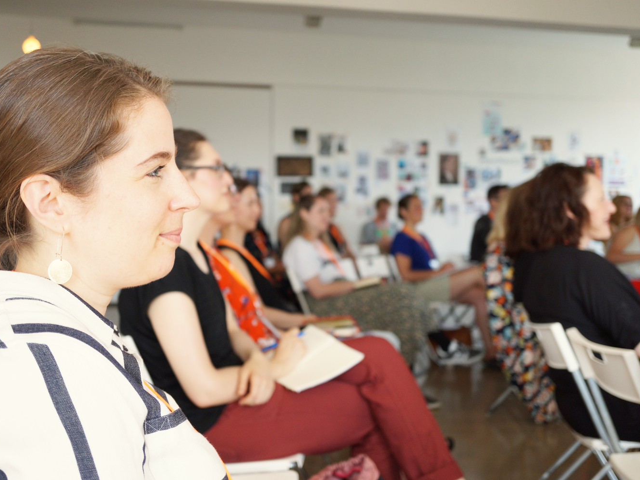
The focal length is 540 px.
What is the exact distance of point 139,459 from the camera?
2.02 ft

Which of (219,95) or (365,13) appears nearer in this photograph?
(365,13)

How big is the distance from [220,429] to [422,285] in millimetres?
2976

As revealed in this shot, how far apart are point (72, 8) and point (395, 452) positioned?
3789 mm

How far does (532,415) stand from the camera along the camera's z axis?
9.62 feet

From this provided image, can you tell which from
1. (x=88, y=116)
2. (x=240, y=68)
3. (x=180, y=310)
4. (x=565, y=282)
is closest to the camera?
(x=88, y=116)

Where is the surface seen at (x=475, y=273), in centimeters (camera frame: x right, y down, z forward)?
(120, 26, 421)

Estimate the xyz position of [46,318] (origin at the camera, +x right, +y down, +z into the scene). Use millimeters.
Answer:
(-315, 91, 618)

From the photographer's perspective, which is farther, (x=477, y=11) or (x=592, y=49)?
(x=592, y=49)

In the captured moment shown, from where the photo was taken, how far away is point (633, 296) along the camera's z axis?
182 cm

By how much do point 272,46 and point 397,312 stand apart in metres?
3.78

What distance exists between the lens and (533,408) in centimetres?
290

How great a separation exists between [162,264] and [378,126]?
5864 millimetres

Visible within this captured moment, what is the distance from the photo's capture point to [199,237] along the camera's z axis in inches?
81.1

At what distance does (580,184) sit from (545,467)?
1.27m

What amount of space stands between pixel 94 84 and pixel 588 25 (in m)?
3.51

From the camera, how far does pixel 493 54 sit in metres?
6.62

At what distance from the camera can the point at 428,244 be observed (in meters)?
5.01

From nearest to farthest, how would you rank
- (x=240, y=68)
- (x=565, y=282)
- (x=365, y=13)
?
(x=565, y=282), (x=365, y=13), (x=240, y=68)

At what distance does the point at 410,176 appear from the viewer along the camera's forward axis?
21.7 feet

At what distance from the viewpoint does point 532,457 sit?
100 inches

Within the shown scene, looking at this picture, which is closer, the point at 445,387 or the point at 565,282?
the point at 565,282

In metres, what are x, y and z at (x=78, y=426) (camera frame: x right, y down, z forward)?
(-0.25, 0.20, 0.57)
